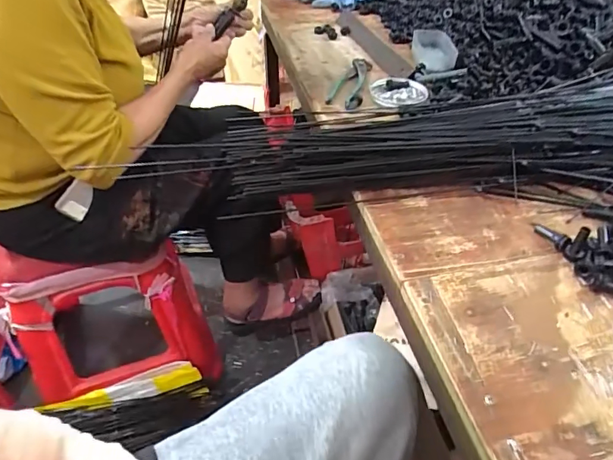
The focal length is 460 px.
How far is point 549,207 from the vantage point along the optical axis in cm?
53.3

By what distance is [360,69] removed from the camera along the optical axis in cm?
78.3

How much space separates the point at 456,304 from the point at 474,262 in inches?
2.44

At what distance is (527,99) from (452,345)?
377 mm

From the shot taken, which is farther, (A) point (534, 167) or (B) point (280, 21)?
(B) point (280, 21)

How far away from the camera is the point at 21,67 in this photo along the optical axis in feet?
1.816

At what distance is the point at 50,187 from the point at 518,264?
64.8cm

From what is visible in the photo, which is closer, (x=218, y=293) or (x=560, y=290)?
(x=560, y=290)

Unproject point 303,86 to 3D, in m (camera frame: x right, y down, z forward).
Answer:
(-0.004, -0.237, 0.760)

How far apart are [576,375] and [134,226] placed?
0.670 meters

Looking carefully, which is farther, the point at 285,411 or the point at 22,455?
the point at 285,411

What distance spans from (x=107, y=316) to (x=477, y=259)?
43.50 inches

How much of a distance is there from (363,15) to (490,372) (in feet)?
2.846

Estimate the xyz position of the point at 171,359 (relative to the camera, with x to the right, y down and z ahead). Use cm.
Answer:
(-30.3, 29.1, 104.6)

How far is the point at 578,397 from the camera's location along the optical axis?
0.365 metres

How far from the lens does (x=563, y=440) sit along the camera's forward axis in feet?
1.119

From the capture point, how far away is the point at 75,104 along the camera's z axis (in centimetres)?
59.9

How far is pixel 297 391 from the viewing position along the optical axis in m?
0.427

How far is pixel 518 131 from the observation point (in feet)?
1.821

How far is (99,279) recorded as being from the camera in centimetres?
88.2

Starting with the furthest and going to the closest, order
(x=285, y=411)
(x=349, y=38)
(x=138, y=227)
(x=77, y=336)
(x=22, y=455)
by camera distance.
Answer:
1. (x=77, y=336)
2. (x=349, y=38)
3. (x=138, y=227)
4. (x=285, y=411)
5. (x=22, y=455)

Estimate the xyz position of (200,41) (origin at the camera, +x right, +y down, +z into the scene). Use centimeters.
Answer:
(-19.3, -34.4, 84.6)

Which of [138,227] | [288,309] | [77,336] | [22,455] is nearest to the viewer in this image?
[22,455]
